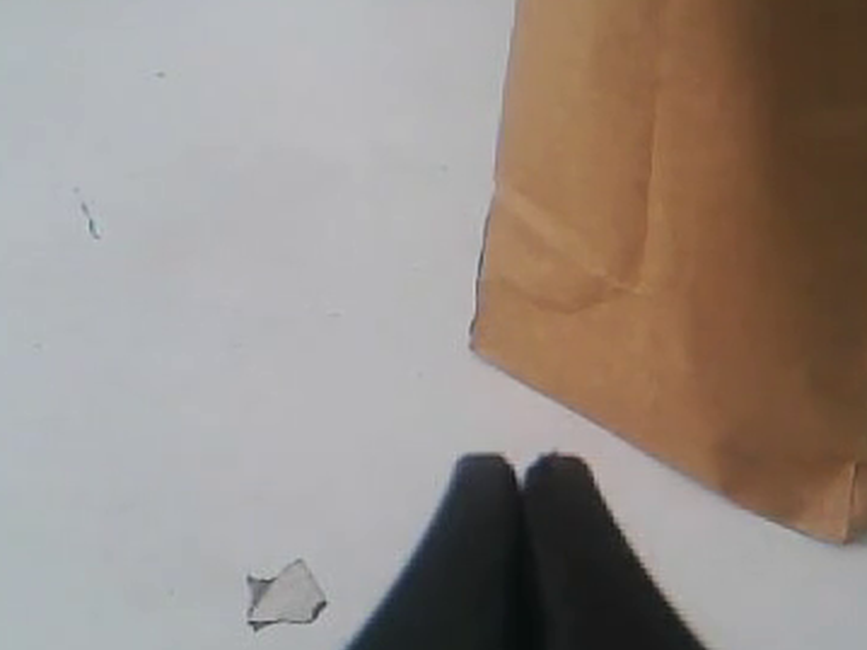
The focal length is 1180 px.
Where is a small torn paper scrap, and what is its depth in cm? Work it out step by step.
Pixel: (293, 598)
Edge pixels: (249, 609), (320, 587)
Apparent size = sqrt((320 - 249)^2 + (609 - 587)^2) = 74 px
Actual size ≈ 1.9 cm
Distance = focal length * actual size / apparent size = 1180 * 1.9 / 74 = 30.3 cm
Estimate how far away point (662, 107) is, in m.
0.288
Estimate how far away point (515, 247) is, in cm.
34.9
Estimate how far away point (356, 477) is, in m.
0.353
